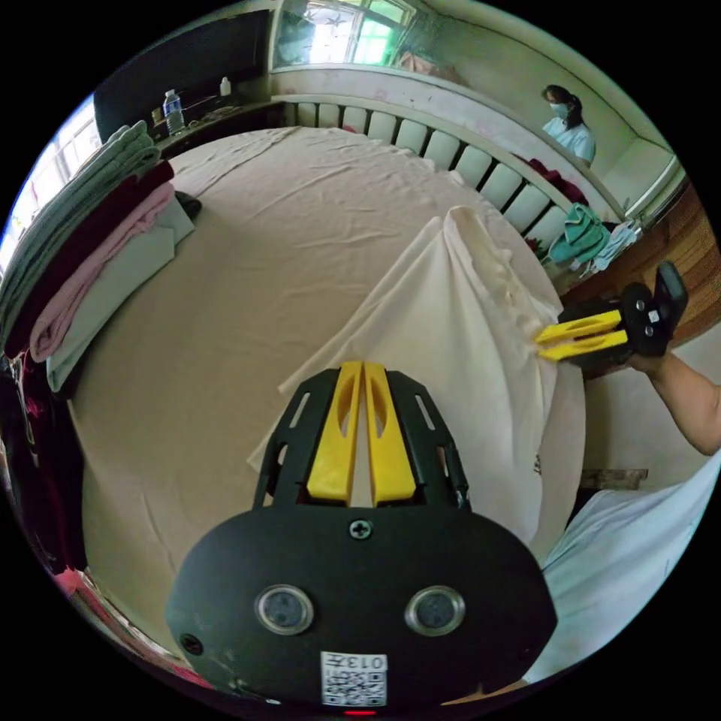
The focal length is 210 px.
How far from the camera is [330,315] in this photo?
0.213 metres

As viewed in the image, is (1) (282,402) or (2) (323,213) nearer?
(1) (282,402)

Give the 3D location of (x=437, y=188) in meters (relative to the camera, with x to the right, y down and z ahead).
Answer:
(0.151, -0.365, 0.324)

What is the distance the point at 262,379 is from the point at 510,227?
0.537m

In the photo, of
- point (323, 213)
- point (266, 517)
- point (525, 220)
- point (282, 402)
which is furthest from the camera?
point (525, 220)

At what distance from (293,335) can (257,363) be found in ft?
0.147

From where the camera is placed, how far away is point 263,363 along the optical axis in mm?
191

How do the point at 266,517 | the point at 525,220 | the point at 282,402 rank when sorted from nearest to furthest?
the point at 266,517 → the point at 282,402 → the point at 525,220

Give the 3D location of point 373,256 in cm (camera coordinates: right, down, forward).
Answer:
(1.3, -13.7, 24.1)

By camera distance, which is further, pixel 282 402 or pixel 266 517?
pixel 282 402

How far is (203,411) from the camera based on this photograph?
170mm

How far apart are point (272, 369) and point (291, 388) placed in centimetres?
2.7

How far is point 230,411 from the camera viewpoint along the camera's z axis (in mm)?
175

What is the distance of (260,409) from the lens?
18.0cm

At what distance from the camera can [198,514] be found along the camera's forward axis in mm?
141

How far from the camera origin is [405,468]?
0.069 metres

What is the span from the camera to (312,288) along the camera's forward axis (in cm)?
22.0

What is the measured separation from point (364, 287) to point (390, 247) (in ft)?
0.248

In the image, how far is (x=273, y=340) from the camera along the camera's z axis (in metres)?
0.198

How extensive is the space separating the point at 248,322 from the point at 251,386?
0.069 metres

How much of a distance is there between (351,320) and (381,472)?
0.556 ft

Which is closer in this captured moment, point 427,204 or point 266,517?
point 266,517

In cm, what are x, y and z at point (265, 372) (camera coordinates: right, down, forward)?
(-9.3, 0.5, 18.9)
